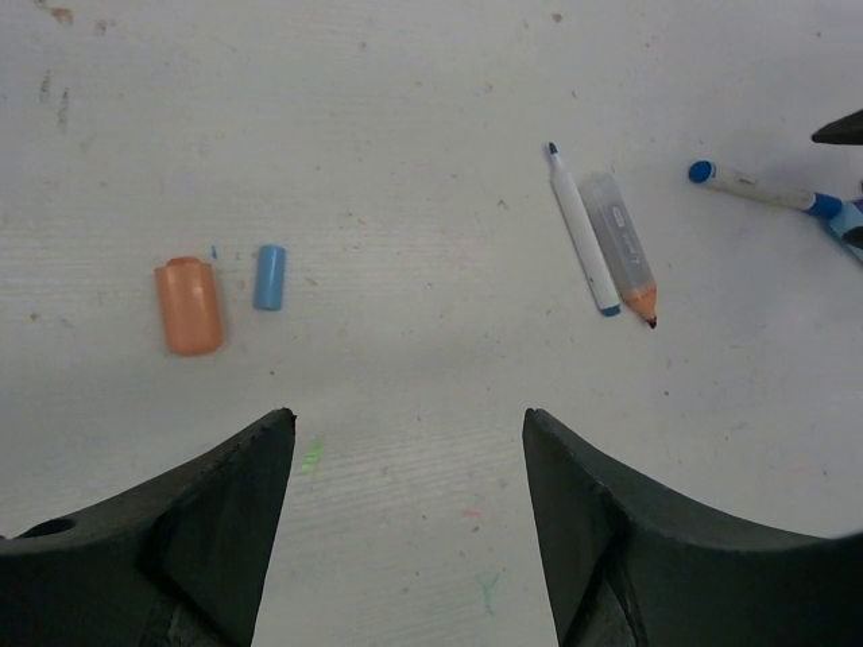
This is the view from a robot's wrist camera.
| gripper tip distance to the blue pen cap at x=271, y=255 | 0.14 m. |
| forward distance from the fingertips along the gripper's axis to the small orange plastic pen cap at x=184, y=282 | 0.09 m. |
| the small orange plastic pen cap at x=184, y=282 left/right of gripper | Left. |
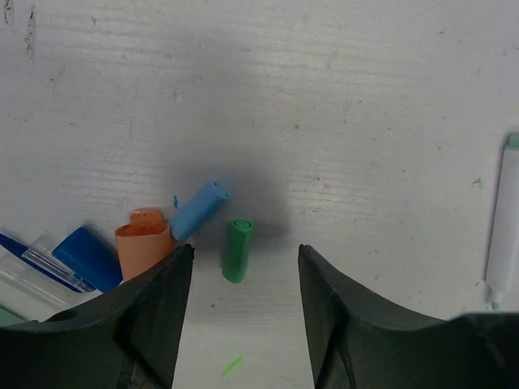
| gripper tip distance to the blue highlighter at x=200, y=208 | 0.03 m. |
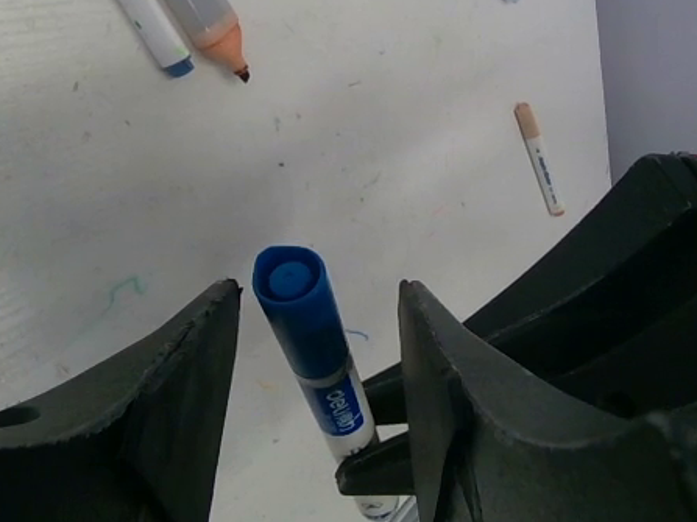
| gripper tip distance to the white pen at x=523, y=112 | 0.39 m. |
